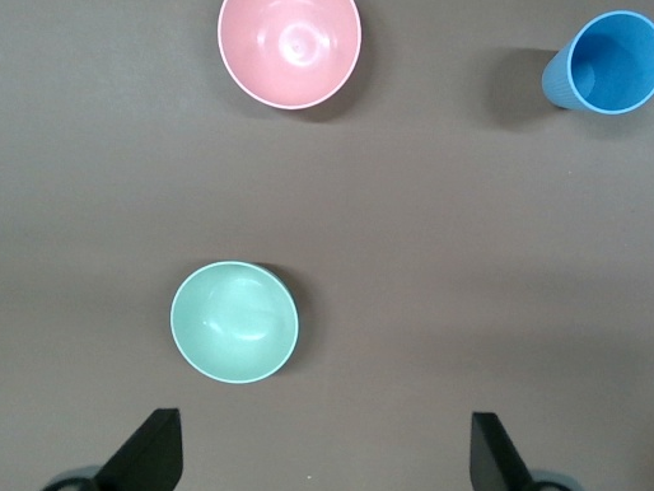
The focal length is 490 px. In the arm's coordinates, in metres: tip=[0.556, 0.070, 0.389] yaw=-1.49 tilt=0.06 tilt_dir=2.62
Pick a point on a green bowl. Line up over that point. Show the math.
Green bowl: at (234, 314)
Going straight down, the gripper lands at: (361, 240)
Error right in the picture ≈ -0.145 m
Error up in the picture ≈ -0.084 m
Picture right, in the arm's axes = (cos(yaw), sin(yaw)) = (cos(-1.49), sin(-1.49)) = (0.081, -0.997)
Picture up, in the arm's axes = (-sin(yaw), cos(yaw)) = (0.997, 0.081)
Move = error right · picture right + error up · picture up = -0.145 · (0.081, -0.997) + (-0.084) · (0.997, 0.081) = (-0.095, 0.138) m
Goal = tip + move = (0.556, 0.070) + (-0.095, 0.138) = (0.461, 0.208) m
Distance to move = √((-0.095)² + 0.138²) = 0.168 m
Already lined up (within 0.02 m)? 0.168 ≥ 0.02, so no
